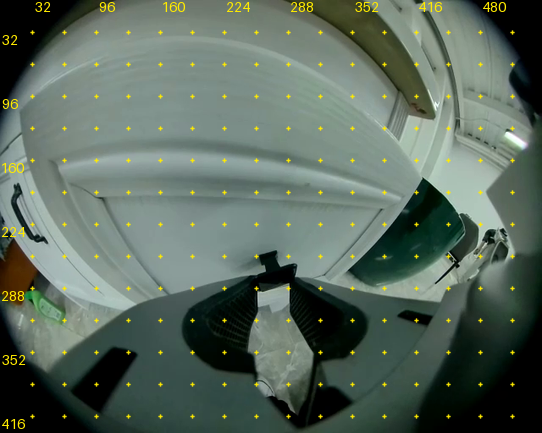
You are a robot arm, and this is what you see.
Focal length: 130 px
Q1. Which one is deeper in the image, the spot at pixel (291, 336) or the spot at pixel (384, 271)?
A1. The spot at pixel (384, 271).

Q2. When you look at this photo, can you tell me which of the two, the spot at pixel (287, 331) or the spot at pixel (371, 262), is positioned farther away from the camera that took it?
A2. The spot at pixel (371, 262).

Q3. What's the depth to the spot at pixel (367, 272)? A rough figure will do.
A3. 69cm.

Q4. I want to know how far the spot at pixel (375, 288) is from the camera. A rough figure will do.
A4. 71cm.

